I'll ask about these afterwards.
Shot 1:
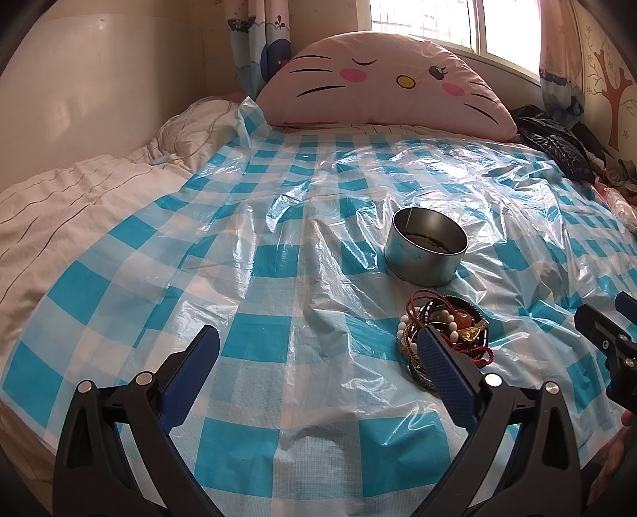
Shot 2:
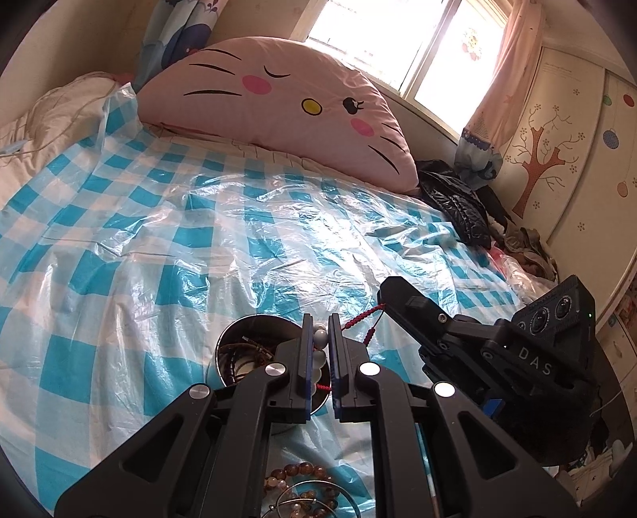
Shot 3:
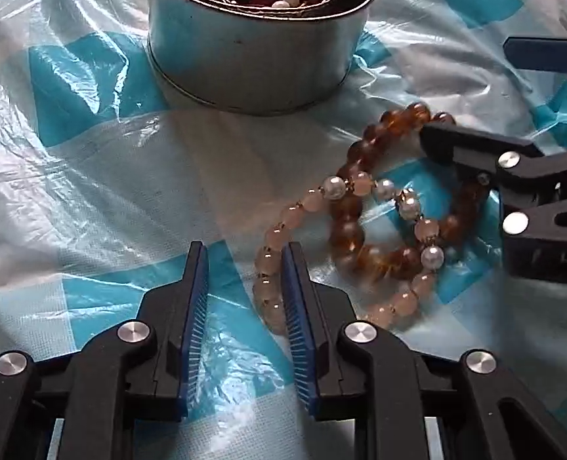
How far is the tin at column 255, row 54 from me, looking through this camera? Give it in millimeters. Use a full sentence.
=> The camera sees the tin at column 255, row 54 at a depth of 131 millimetres.
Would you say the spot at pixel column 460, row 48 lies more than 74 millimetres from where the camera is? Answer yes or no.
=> Yes
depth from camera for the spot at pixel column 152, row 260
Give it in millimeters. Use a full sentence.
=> Along the camera's viewing axis, the spot at pixel column 152, row 260 is 124 millimetres out.
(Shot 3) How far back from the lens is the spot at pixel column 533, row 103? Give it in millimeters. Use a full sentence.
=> Along the camera's viewing axis, the spot at pixel column 533, row 103 is 178 millimetres out.
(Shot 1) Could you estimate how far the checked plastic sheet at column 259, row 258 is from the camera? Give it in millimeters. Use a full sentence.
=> The depth of the checked plastic sheet at column 259, row 258 is 298 millimetres.
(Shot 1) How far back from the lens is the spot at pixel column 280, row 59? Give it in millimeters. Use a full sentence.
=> Looking through the camera, the spot at pixel column 280, row 59 is about 751 millimetres away.
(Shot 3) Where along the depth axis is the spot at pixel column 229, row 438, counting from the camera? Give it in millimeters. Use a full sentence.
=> The distance from the camera to the spot at pixel column 229, row 438 is 91 millimetres.
